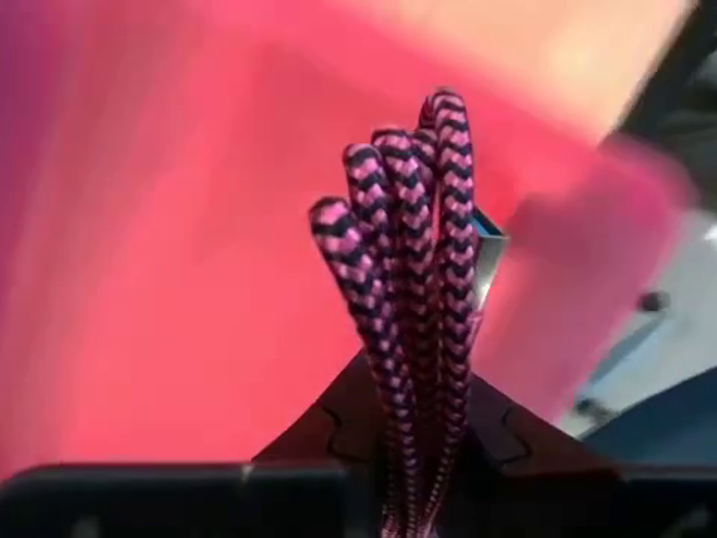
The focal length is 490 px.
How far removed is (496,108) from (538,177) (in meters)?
0.028

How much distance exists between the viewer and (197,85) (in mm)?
160

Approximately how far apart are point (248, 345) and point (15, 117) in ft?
0.380

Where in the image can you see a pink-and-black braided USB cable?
(401, 256)

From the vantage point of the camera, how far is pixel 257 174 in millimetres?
176

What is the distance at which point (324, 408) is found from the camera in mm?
73

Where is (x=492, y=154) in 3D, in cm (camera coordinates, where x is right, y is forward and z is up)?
(4.6, 16.9, 4.0)

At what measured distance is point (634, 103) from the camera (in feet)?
0.640

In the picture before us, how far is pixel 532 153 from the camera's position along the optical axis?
16.4cm

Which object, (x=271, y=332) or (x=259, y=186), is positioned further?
(x=271, y=332)

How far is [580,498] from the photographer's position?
0.040m

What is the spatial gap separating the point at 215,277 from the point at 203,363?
0.041 m

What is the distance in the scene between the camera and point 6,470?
0.678ft

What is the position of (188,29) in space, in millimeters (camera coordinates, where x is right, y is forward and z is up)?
(-54, 153, 76)

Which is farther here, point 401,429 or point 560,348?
point 560,348

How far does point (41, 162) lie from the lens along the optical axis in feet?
0.526

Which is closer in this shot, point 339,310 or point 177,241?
point 177,241

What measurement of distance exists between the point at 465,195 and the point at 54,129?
0.495 ft
